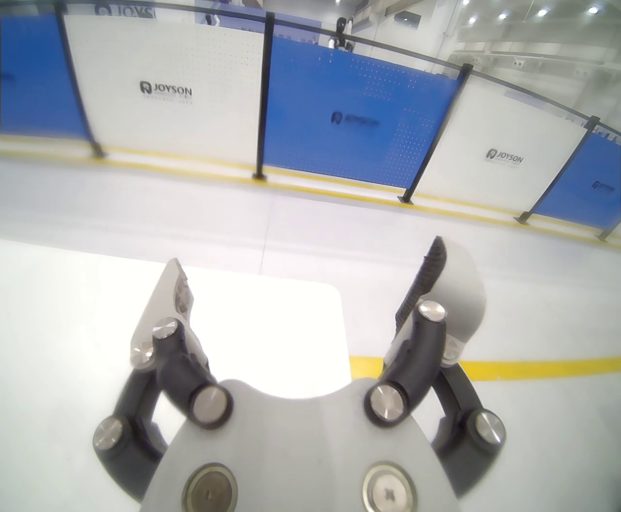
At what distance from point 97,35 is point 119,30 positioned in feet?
0.54

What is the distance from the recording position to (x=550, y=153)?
6.598ft

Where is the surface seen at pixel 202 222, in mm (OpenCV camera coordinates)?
(-701, -145, 1501)

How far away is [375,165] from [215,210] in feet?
4.62

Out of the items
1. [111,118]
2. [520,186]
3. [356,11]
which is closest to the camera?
[356,11]

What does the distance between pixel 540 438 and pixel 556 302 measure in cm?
107.2

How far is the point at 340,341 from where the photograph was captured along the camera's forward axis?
1.327ft

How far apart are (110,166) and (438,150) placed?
8.952ft

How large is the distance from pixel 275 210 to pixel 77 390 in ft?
4.96

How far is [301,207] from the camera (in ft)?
5.93

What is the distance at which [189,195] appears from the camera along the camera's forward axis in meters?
1.67

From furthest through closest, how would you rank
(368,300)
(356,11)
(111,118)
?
1. (111,118)
2. (356,11)
3. (368,300)

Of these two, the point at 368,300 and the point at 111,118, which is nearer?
the point at 368,300

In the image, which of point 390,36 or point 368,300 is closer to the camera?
point 368,300

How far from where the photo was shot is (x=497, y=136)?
192.3 centimetres

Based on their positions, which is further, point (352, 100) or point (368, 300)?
point (352, 100)

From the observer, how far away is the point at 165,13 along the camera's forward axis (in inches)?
53.57

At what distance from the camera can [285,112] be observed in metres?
1.78

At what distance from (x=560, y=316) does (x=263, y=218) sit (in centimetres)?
210.4

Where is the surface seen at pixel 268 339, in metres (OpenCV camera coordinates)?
(-0.070, 0.157, 0.383)

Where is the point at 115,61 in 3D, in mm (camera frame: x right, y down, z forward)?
(-1377, -1291, 1499)

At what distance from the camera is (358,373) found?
3.227ft

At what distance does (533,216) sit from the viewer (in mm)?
2438
